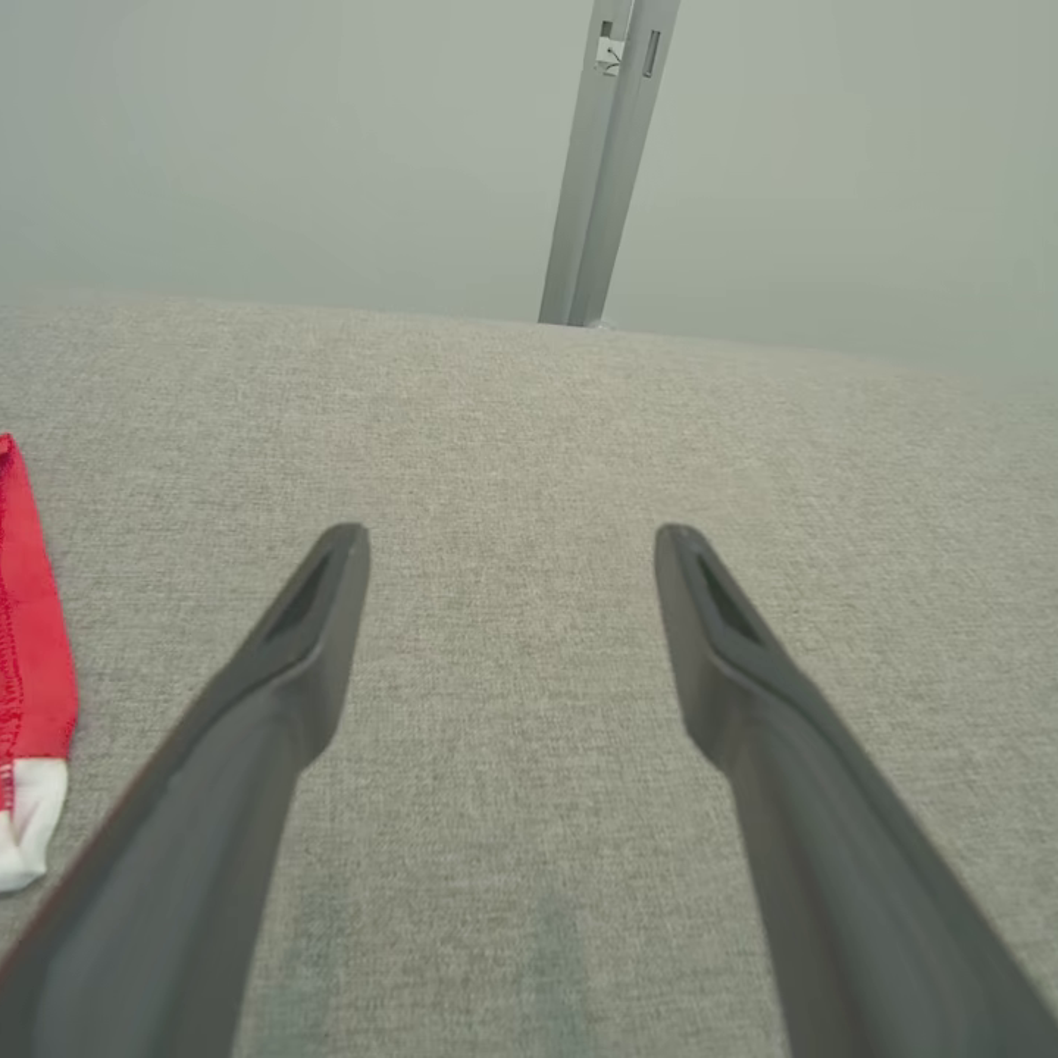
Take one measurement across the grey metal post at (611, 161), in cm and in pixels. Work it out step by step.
Physical size ≈ 6.9 cm
Endpoints: (566, 152), (640, 167)
Size in pixels = √((640 − 566)² + (167 − 152)²) = 76 px
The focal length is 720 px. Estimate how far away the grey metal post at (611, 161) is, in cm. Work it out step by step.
Distance from the camera = focal length × physical size ÷ size in pixels = 720 × 6.9 ÷ 76 = 65.4 cm
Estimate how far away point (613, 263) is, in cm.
69.8
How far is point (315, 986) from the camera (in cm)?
13.5
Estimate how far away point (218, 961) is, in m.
0.06
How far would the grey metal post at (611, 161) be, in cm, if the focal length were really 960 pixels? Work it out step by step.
Distance from the camera = focal length × physical size ÷ size in pixels = 960 × 6.9 ÷ 76 = 87.2 cm
